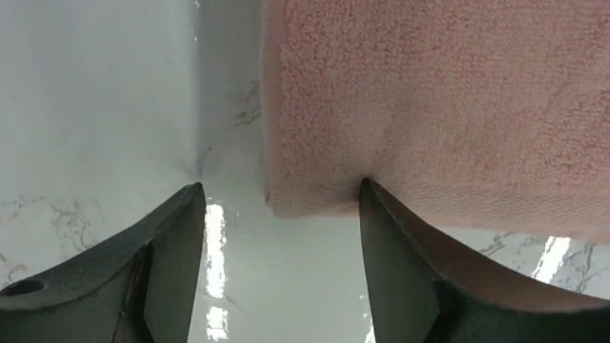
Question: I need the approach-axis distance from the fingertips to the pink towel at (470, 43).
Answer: 0.021m from the fingertips.

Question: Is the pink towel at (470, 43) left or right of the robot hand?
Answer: The answer is right.

